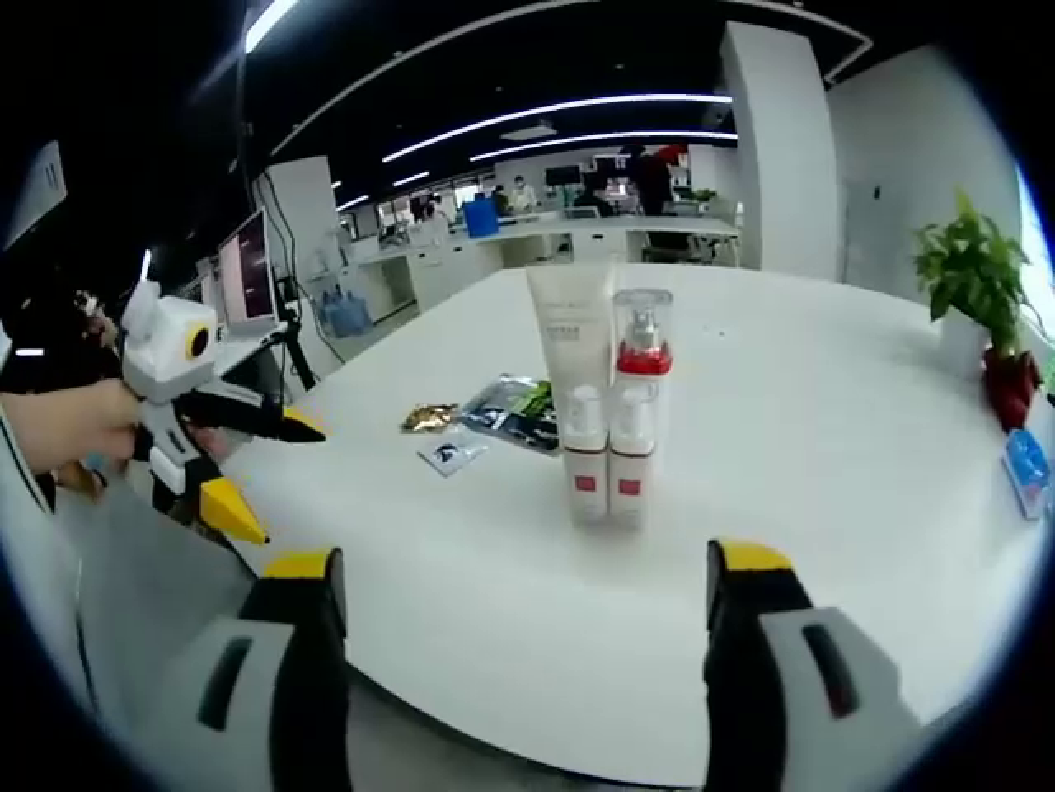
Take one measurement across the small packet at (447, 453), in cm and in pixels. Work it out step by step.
Physical size ≈ 5.6 cm
Edges: (432, 464), (472, 435)
Size in pixels = √((472 − 432)² + (464 − 435)²) = 49 px
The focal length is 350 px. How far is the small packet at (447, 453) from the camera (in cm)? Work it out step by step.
Distance from the camera = focal length × physical size ÷ size in pixels = 350 × 5.6 ÷ 49 = 40.0 cm
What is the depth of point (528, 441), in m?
0.365
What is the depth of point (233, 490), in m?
0.145
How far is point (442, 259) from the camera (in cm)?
276.4
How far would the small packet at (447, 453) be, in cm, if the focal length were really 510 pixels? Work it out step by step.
Distance from the camera = focal length × physical size ÷ size in pixels = 510 × 5.6 ÷ 49 = 58.3 cm
